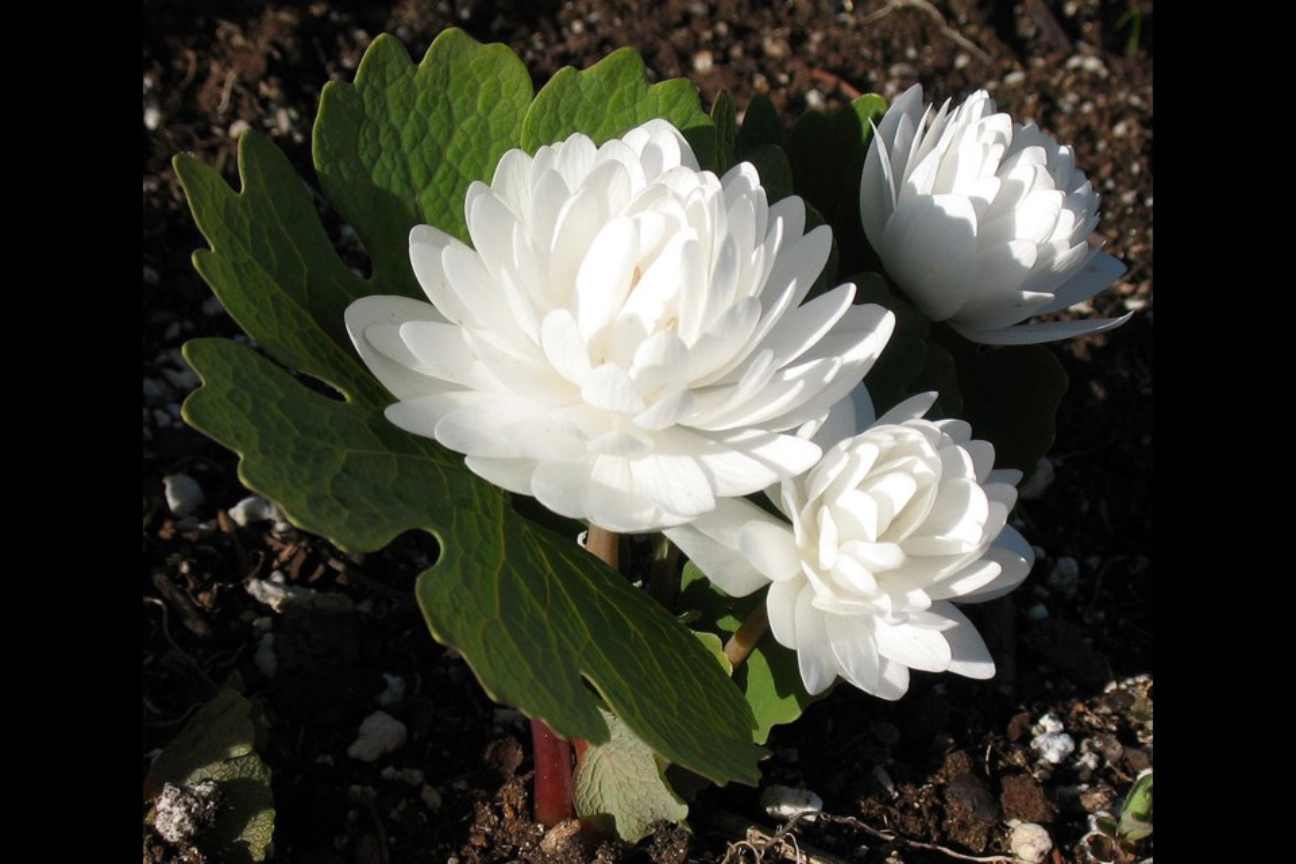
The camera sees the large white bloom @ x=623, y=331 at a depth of 18 centimetres.
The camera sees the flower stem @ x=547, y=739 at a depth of 22 centimetres.
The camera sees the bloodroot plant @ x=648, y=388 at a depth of 18 centimetres.
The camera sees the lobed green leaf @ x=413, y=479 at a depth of 18 centimetres.
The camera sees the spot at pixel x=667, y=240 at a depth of 18 centimetres.
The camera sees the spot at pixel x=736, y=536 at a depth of 19 centimetres.
